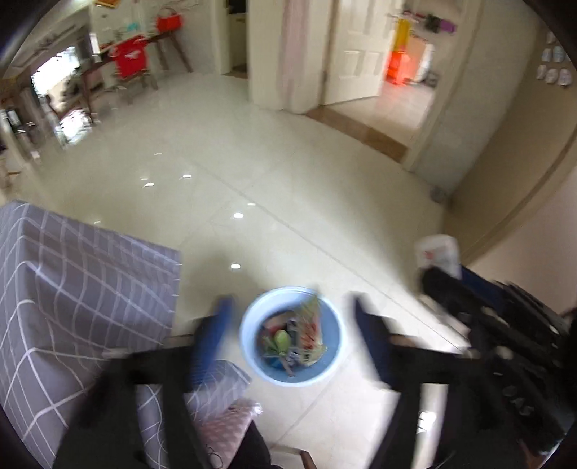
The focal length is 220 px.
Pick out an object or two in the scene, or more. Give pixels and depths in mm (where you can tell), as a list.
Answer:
- bottle (438, 253)
- light-blue bin (251, 361): 435 mm
- red-and-white sachet (311, 327)

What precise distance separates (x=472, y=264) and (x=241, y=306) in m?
0.773

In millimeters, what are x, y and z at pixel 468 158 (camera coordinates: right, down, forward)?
(961, -447, 839)

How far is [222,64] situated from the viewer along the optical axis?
71.55 inches

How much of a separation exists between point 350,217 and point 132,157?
1.435 meters

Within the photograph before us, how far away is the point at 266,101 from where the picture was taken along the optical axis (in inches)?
54.90

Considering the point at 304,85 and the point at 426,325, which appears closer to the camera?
the point at 426,325

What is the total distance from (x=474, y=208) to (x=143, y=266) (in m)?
1.056

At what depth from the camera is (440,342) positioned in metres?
0.698

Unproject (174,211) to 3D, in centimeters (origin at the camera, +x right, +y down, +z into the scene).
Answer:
(-54.5, -14.2, 93.8)

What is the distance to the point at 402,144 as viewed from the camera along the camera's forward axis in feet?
4.412

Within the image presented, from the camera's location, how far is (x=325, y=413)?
57.5cm

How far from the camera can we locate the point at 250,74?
1.271 m

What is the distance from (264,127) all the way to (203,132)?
1.346 feet

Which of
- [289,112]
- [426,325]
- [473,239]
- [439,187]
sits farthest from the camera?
[289,112]

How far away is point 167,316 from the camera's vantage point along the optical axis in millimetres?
377

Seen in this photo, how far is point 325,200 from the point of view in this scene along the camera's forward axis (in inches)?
39.91

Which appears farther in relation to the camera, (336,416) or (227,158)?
(227,158)
